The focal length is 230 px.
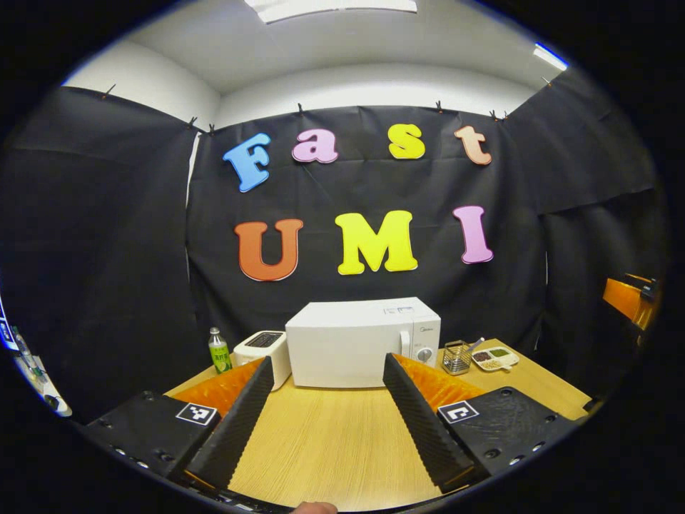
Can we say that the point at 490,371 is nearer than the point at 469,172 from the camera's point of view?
Yes

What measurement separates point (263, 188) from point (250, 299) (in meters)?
0.568

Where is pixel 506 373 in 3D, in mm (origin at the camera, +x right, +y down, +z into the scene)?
(501, 390, 463)

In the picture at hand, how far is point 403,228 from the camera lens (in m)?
0.923

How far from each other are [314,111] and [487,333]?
1.510 meters

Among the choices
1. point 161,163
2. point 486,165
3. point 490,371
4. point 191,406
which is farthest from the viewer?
point 486,165

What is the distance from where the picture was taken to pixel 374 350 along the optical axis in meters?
0.504

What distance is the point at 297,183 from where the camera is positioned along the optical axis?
959 mm

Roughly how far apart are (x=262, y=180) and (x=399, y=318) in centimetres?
88.5

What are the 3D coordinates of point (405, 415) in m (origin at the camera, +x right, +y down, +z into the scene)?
(0.034, 0.093, 0.088)

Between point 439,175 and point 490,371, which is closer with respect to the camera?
point 490,371

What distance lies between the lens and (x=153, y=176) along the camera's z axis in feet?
2.256

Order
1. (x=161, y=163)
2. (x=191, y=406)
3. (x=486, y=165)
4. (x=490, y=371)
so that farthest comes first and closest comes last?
(x=486, y=165)
(x=161, y=163)
(x=490, y=371)
(x=191, y=406)

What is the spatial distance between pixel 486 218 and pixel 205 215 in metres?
1.282

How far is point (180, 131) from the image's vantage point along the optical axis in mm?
784

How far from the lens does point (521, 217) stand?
0.811 meters

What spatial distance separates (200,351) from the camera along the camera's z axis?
32.55 inches

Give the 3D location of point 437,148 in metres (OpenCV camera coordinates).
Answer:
(0.469, -0.603, 0.931)

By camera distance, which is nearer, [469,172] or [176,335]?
[176,335]

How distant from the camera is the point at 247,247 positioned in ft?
3.015

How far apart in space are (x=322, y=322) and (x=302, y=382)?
0.704ft

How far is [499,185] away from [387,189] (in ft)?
1.824

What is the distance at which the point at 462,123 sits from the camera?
91.4cm
